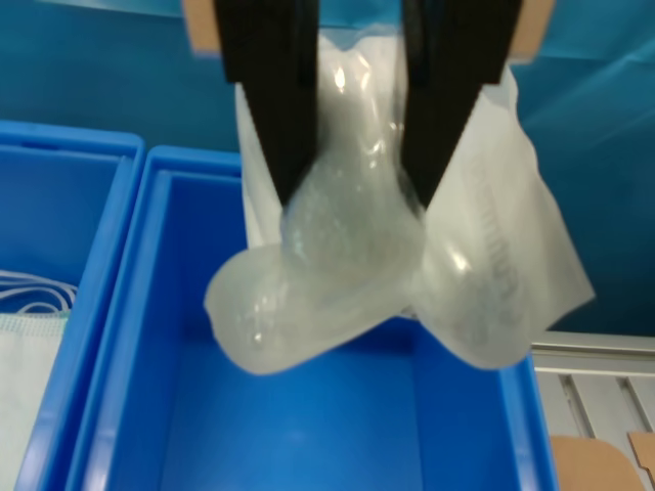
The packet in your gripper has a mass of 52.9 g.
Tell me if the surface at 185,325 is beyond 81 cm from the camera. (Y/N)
N
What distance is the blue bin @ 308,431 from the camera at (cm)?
33.3 cm
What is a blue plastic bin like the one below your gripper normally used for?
It is normally used for storing or sorting items.
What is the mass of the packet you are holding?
52.9 g
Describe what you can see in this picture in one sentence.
My black gripper jaws are holding a clear and white plastic packet above an empty blue bin, with another blue bin holding a pale item with white loops on the left and brown flat pieces on a metal surface at the lower right.
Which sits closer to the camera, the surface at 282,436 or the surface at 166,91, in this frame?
the surface at 282,436
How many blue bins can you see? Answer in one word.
Two
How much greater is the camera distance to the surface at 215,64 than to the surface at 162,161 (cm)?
14.2 cm
